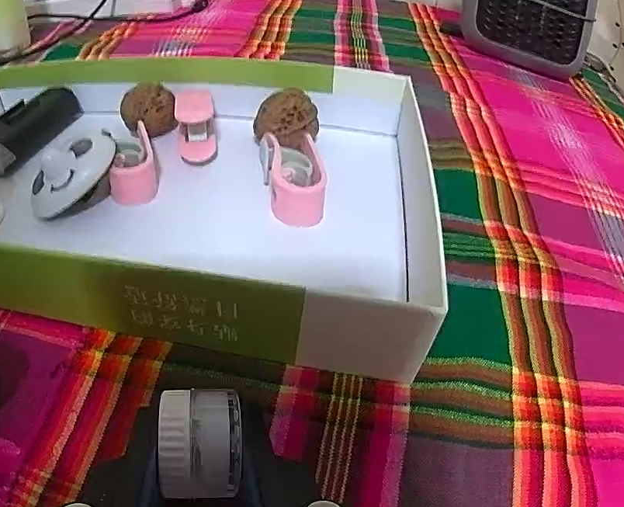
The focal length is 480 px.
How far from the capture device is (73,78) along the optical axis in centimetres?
23.1

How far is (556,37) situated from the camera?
33.7 centimetres

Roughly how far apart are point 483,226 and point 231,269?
0.367ft

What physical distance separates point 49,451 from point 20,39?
0.386 meters

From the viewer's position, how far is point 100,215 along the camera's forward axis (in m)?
0.185

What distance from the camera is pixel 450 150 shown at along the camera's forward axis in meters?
0.245

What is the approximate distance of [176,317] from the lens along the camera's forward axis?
134 mm

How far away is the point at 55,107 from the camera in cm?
22.1

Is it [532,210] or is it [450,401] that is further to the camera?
[532,210]

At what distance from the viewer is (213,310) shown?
0.425 ft

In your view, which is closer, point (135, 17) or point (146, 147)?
point (146, 147)

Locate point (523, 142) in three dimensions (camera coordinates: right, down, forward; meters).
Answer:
(0.131, -0.068, 0.266)

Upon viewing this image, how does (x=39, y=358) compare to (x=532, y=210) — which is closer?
(x=39, y=358)

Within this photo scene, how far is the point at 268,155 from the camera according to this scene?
0.199 metres

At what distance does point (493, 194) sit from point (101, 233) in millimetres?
179

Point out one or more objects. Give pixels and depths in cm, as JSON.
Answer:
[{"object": "white ribbed cap", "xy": [199, 442], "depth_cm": 9.6}]

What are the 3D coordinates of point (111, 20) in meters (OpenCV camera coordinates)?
(-0.176, -0.228, 0.388)

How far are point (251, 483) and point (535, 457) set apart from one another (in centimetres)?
9.4
